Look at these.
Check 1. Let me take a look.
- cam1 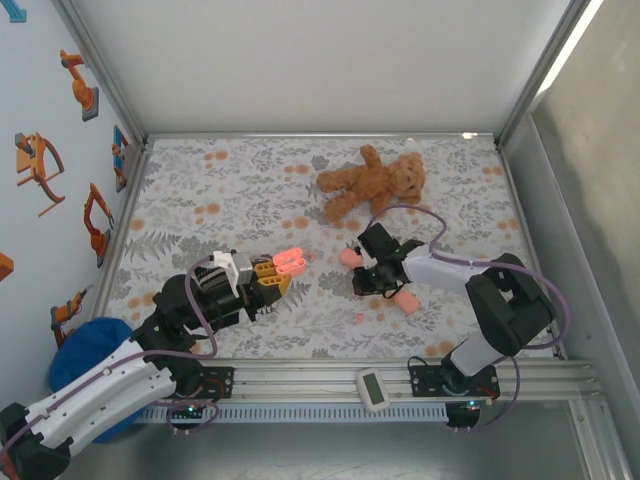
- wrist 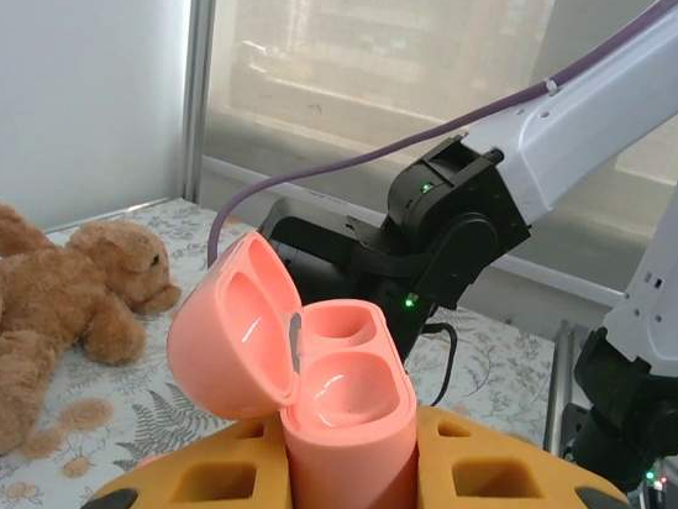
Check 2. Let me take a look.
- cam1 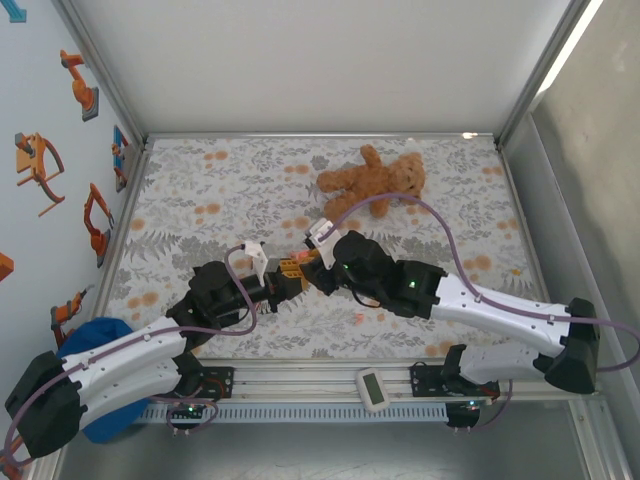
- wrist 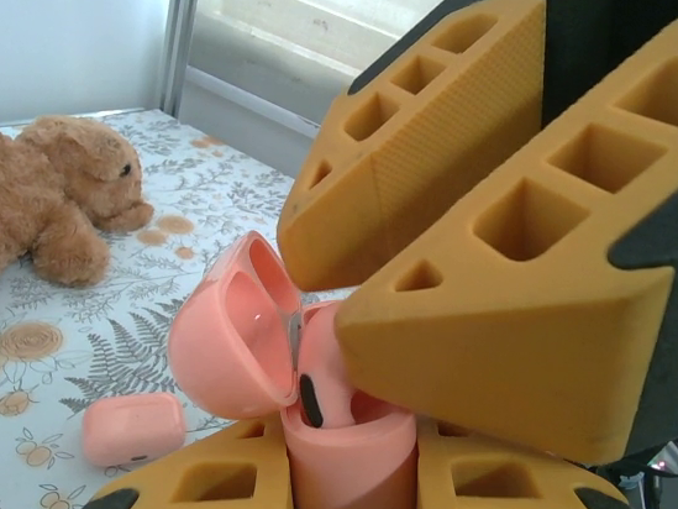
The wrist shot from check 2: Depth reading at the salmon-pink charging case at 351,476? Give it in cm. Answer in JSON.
{"value_cm": 6.7}
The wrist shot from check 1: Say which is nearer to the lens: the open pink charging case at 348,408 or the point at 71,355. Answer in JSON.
{"value": "open pink charging case at 348,408"}
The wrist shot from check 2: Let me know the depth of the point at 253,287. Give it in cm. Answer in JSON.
{"value_cm": 8.6}
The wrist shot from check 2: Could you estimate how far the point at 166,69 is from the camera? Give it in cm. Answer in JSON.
{"value_cm": 84.1}
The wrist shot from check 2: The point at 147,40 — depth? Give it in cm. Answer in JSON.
{"value_cm": 81.6}
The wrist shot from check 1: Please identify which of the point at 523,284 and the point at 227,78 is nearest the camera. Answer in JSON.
{"value": "point at 523,284"}
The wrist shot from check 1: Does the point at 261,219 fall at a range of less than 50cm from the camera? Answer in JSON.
{"value": false}
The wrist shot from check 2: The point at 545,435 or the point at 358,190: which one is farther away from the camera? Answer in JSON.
{"value": "point at 358,190"}
